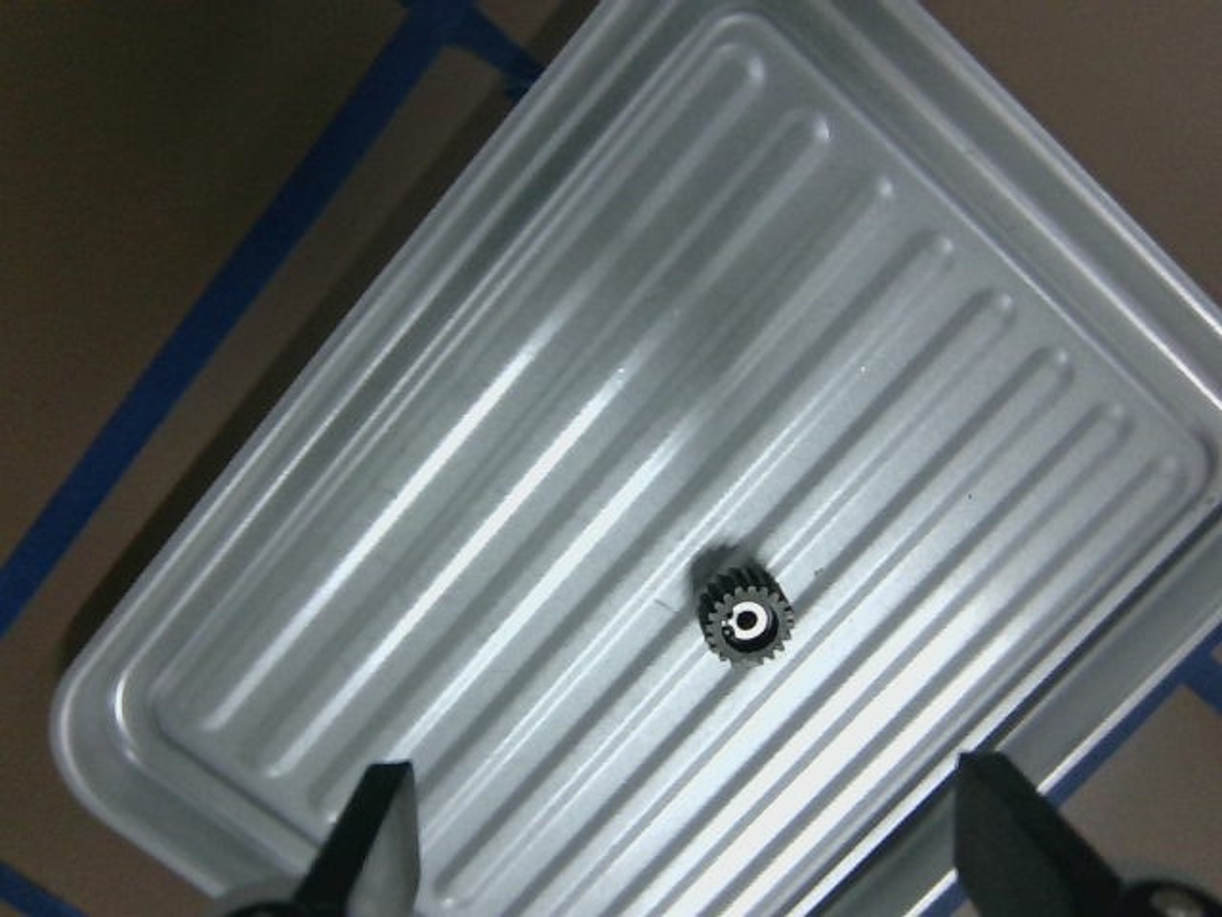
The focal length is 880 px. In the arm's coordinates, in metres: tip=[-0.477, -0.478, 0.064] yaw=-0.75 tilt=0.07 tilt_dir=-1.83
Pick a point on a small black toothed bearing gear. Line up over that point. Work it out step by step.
Small black toothed bearing gear: pixel (745, 606)
Where the gripper would land: (656, 658)
Gap right in the image ~ 0.021 m
Gap up in the image ~ 0.016 m
Image right, in the arm's axes = (cos(yaw), sin(yaw)) = (cos(-0.75), sin(-0.75)) = (0.732, -0.682)
Image up, in the arm's axes = (-sin(yaw), cos(yaw)) = (0.682, 0.732)
Move = gap right * image right + gap up * image up = 0.021 * (0.732, -0.682) + 0.016 * (0.682, 0.732) = (0.026, -0.003) m
New position = tip + move = (-0.477, -0.478) + (0.026, -0.003) = (-0.451, -0.481) m
Length of the move = sqrt(0.026**2 + (-0.003)**2) = 0.026 m
Already lined up (within 0.02 m)? 0.026 >= 0.02, so no
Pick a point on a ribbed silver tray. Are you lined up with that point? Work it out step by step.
Ribbed silver tray: pixel (770, 291)
Where the gripper would land: (656, 658)
Gap right in the image ~ 0.027 m
Gap up in the image ~ 0.090 m
Image right, in the arm's axes = (cos(yaw), sin(yaw)) = (cos(-0.75), sin(-0.75)) = (0.732, -0.682)
Image up, in the arm's axes = (-sin(yaw), cos(yaw)) = (0.682, 0.732)
Move = gap right * image right + gap up * image up = 0.027 * (0.732, -0.682) + 0.090 * (0.682, 0.732) = (0.081, 0.047) m
New position = tip + move = (-0.477, -0.478) + (0.081, 0.047) = (-0.396, -0.431) m
Length of the move = sqrt(0.081**2 + 0.047**2) = 0.094 m
Lined up (within 0.02 m)? 0.094 >= 0.02, so no
